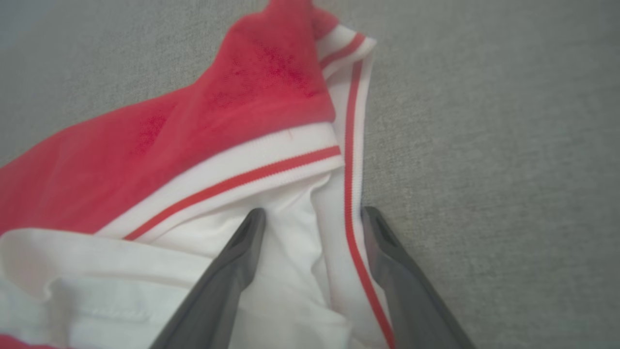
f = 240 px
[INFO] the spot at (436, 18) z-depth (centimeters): 9.4
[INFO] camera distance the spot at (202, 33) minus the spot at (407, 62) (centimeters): 3.1
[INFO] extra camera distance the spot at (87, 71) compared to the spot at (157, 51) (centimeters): 2.2
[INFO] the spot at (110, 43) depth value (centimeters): 16.0
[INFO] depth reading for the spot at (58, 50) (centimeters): 19.4
